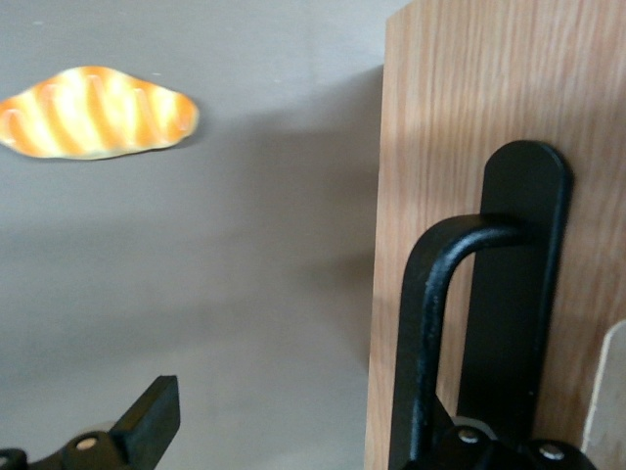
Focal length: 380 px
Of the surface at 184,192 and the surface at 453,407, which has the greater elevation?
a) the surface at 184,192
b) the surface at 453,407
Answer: b) the surface at 453,407
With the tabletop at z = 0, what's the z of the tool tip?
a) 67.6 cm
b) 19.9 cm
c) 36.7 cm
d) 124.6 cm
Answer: b) 19.9 cm
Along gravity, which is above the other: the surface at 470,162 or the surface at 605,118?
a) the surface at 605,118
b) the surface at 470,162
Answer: a) the surface at 605,118
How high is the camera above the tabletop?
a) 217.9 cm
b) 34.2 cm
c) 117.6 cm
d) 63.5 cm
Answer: b) 34.2 cm
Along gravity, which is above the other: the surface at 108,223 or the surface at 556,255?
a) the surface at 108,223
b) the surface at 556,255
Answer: b) the surface at 556,255
